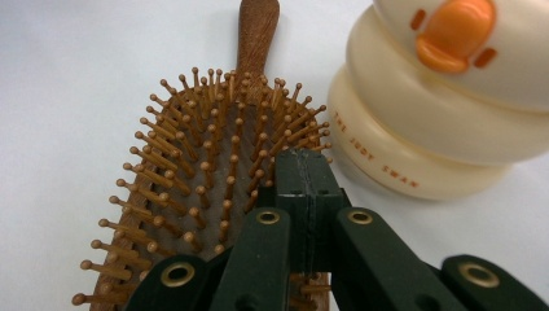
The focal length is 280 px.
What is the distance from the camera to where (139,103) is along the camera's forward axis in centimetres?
16.2

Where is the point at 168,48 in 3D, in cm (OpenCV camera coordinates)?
(-7.2, -7.4, 19.3)

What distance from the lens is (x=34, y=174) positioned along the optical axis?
13.0cm

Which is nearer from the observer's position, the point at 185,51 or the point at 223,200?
the point at 223,200

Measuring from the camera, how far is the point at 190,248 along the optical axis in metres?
0.10

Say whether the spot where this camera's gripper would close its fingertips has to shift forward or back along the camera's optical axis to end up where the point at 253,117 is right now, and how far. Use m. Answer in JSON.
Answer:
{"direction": "forward", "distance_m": 0.019}

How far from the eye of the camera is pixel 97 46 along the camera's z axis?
0.609ft

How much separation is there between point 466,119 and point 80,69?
20.5 centimetres

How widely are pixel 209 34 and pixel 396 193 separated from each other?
6.64 inches

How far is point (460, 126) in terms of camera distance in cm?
10.2

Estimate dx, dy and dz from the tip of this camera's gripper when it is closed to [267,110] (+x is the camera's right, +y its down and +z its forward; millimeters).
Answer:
(-12, -29, 20)

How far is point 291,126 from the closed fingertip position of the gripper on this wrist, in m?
0.02

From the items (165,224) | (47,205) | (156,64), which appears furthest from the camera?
(156,64)

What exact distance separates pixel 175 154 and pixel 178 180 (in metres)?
0.01

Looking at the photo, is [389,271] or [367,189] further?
[367,189]

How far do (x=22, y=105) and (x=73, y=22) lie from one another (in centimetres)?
8.0

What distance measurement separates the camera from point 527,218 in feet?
0.50

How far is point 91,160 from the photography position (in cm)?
13.8

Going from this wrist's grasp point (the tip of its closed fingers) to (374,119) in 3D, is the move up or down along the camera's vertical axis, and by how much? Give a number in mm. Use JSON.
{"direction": "up", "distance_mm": 25}

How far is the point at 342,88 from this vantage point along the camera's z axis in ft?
0.48

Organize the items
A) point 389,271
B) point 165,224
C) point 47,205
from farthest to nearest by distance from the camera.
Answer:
1. point 47,205
2. point 165,224
3. point 389,271

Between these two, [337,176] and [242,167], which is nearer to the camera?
[242,167]

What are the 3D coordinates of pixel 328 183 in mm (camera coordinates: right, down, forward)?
(16, 8, 83)

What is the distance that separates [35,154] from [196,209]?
0.10 meters

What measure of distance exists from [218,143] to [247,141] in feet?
0.04

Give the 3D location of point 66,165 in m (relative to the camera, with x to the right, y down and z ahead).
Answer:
(-0.100, 0.005, 0.135)

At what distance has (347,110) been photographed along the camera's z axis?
0.14 metres
